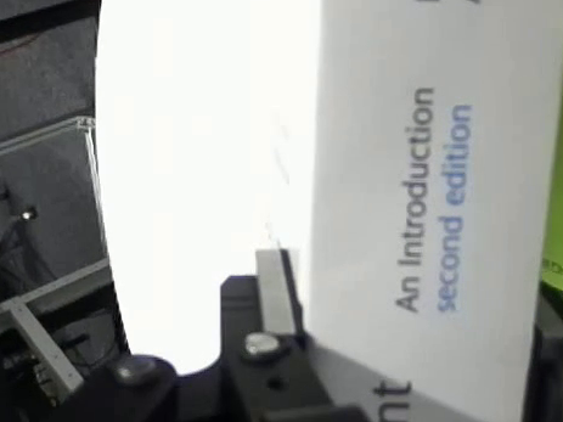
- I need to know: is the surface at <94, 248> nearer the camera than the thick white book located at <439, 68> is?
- no
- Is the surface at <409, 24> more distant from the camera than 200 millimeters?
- no
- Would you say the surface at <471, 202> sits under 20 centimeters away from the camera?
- yes
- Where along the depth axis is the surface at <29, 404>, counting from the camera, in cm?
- 257 centimeters
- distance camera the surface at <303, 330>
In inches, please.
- 5 inches
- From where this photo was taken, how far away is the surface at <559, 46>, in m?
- 0.12 meters
